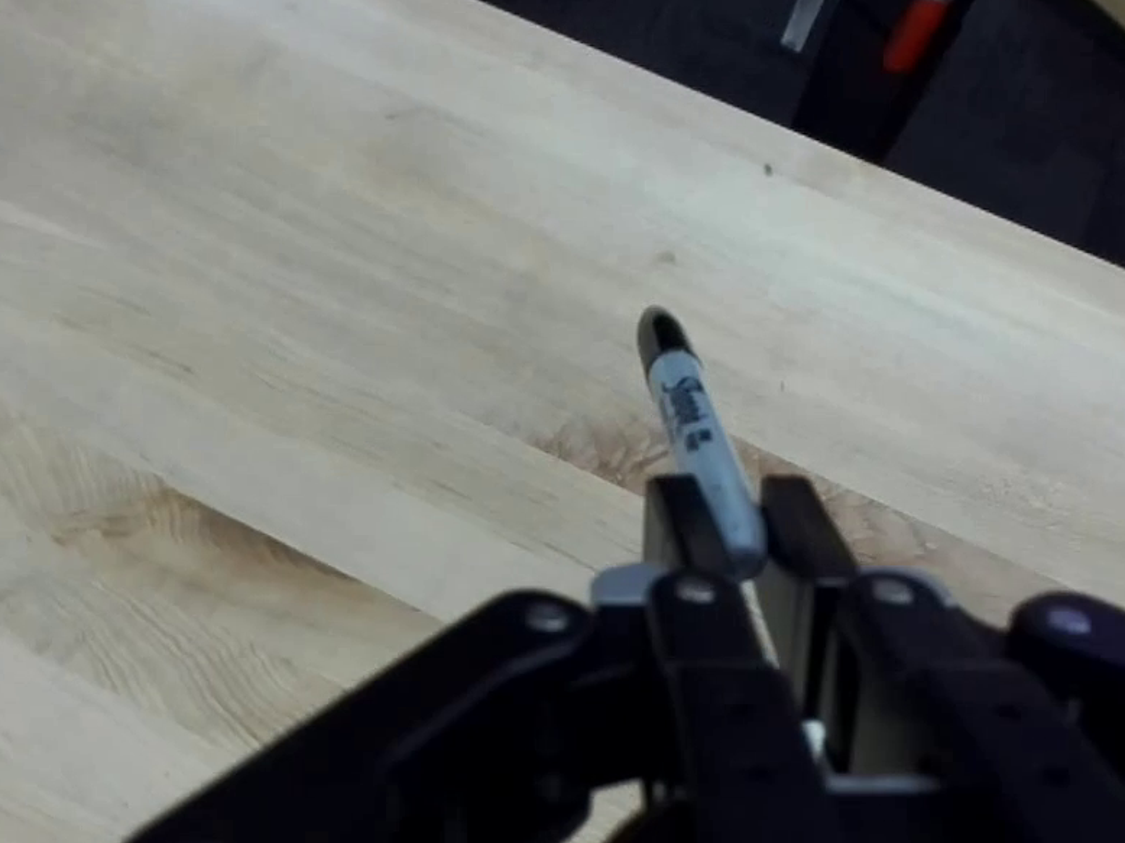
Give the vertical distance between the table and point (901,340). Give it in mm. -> 0
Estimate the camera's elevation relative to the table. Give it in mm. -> 457
